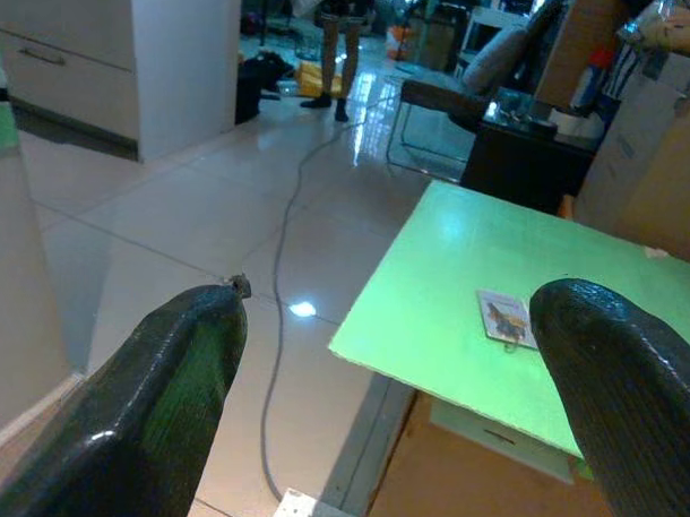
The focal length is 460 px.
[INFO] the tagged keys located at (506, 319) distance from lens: 43.8 cm
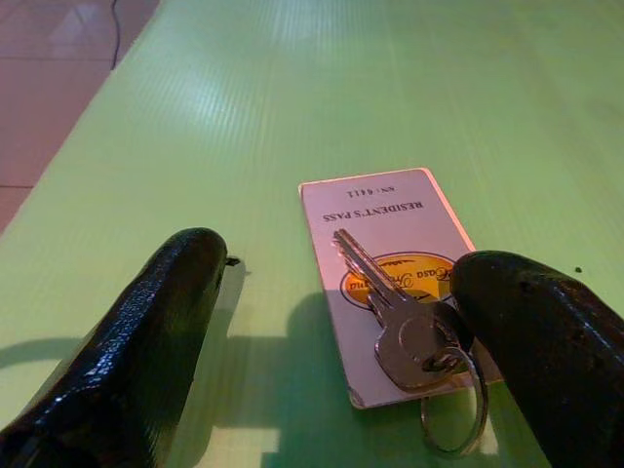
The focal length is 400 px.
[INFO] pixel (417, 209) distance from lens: 12.8 cm
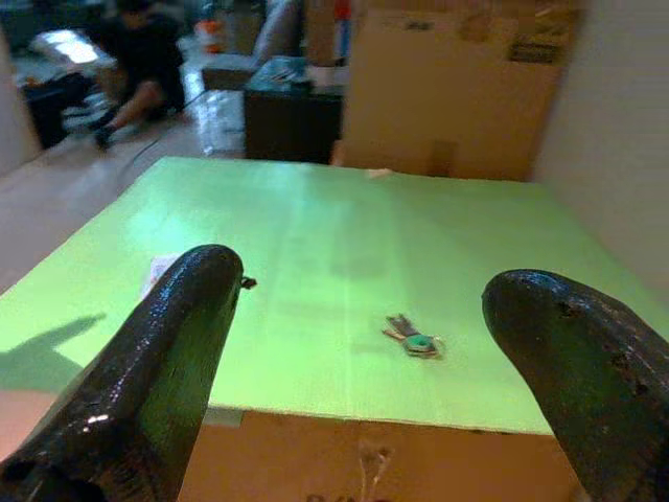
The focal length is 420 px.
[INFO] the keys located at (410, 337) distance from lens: 35.2 cm
